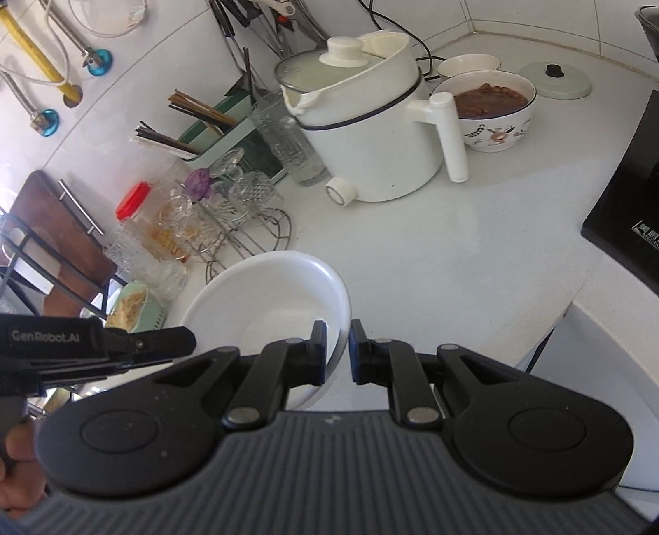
[INFO] nearest to cam (the spot at pixel (455,320)|the spot at pixel (87,380)): the spot at pixel (87,380)
[INFO] farthest of the spot at pixel (590,292) and the spot at pixel (113,47): the spot at pixel (113,47)
[INFO] depth to the spot at pixel (441,332): 0.27m
